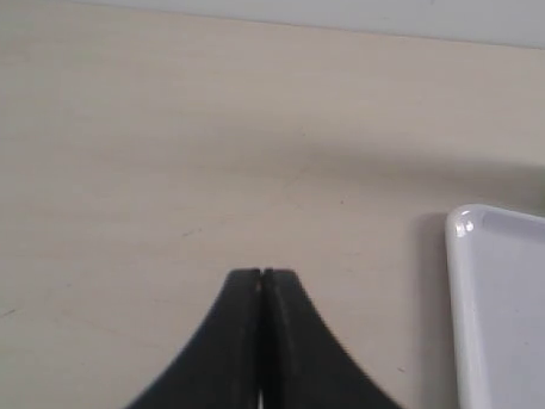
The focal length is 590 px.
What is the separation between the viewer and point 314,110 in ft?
1.675

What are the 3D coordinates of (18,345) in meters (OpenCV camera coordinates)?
(-0.129, 0.071, 0.305)

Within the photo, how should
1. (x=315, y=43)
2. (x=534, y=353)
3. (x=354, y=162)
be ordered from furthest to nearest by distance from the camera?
(x=315, y=43)
(x=354, y=162)
(x=534, y=353)

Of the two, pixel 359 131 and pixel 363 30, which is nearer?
pixel 359 131

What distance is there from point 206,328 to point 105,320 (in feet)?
0.810

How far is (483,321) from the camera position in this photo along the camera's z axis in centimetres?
35.0

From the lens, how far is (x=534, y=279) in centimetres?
38.0

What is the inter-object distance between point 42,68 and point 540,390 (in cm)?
45.0

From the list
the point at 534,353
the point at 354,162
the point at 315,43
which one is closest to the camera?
the point at 534,353

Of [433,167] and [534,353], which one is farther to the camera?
[433,167]

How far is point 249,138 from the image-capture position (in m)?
0.466

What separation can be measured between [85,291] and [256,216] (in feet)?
0.397

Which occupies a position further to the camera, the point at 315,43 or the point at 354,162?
the point at 315,43

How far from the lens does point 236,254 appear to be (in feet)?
1.208

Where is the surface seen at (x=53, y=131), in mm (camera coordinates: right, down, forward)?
(-167, -55, 443)

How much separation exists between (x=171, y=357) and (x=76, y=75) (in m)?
0.301

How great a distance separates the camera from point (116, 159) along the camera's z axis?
0.426 m

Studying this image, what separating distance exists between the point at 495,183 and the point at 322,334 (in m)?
0.402

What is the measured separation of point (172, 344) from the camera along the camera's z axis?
31.5cm

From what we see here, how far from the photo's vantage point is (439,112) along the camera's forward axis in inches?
20.92

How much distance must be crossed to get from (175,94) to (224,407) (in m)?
0.456

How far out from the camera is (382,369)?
1.049 feet

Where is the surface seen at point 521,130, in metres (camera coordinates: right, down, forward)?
(0.220, -0.066, 0.524)
